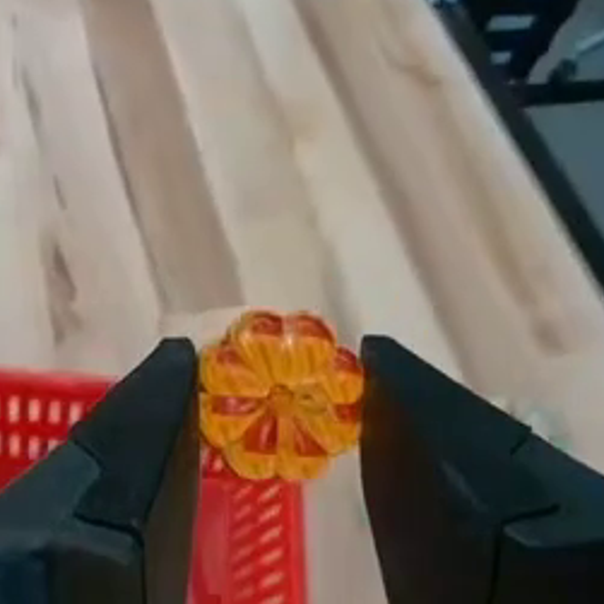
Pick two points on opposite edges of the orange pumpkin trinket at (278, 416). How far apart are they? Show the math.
Physical span ≈ 2.3 cm
Opposite edges: (274, 478), (285, 313)
Span in pixels = sqrt((285 - 274)^2 + (478 - 313)^2) = 165 px
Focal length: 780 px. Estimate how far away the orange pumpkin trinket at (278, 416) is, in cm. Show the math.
Distance from the camera = focal length * physical span / span in pixels = 780 * 2.3 / 165 = 10.9 cm
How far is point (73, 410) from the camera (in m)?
0.278
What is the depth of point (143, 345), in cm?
33.8
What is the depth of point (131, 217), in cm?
37.4
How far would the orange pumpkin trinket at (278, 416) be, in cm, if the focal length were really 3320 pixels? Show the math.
Distance from the camera = focal length * physical span / span in pixels = 3320 * 2.3 / 165 = 46.3 cm
